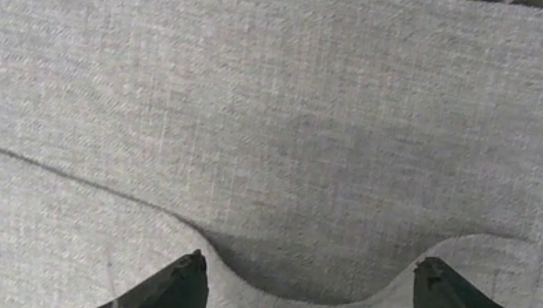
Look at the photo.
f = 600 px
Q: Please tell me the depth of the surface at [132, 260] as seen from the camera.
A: It's about 22.3 cm away.
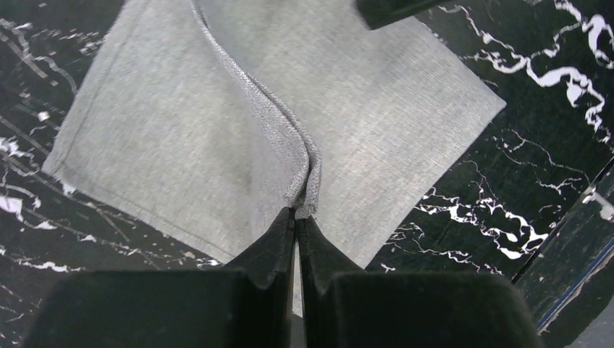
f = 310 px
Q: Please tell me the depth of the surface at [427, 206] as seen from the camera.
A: It's about 28.5 cm away.
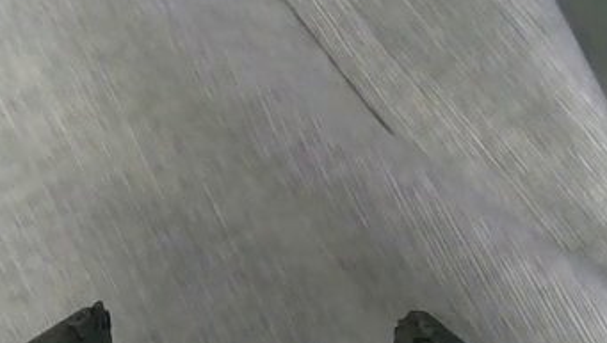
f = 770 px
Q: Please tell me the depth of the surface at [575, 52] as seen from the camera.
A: It's about 17.1 cm away.
